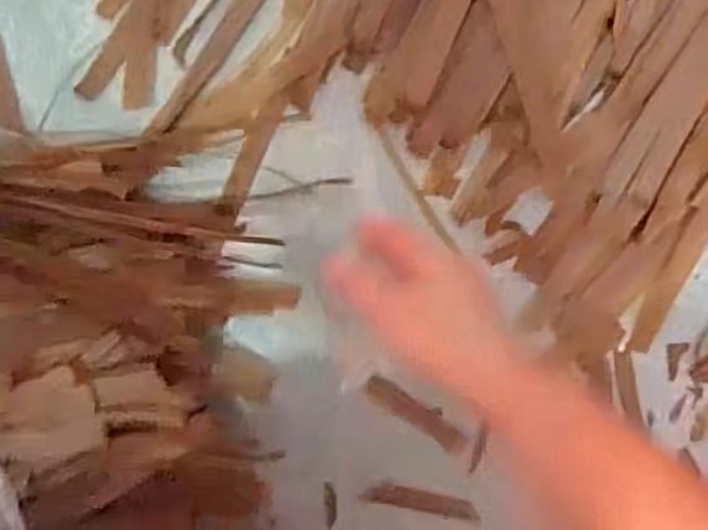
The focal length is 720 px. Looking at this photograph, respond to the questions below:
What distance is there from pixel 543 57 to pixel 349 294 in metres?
0.214

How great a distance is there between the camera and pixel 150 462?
1.368 ft

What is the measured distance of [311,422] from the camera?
0.523 metres

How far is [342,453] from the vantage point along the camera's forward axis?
532mm

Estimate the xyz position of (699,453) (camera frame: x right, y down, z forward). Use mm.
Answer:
(262, 143, 548)

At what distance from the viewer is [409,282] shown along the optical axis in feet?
1.752

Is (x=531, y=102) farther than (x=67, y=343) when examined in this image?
Yes

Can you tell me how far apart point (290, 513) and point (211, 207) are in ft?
0.745

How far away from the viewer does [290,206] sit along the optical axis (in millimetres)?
515

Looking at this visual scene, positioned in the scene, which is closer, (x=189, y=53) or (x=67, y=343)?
(x=67, y=343)

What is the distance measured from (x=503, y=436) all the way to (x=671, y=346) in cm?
14.5

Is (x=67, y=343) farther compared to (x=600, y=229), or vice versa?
(x=600, y=229)

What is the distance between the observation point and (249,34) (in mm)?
513

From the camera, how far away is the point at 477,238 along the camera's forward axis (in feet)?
1.744

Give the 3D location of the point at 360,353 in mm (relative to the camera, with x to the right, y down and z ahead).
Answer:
(5, 65, 531)

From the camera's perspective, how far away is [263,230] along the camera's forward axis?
1.671 ft

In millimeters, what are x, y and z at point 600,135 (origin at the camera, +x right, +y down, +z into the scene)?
(178, -93, 520)

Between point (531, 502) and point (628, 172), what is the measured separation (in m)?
0.252

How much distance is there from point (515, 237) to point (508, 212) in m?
0.019

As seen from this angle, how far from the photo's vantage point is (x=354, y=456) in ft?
1.754

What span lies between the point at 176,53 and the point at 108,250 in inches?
5.98
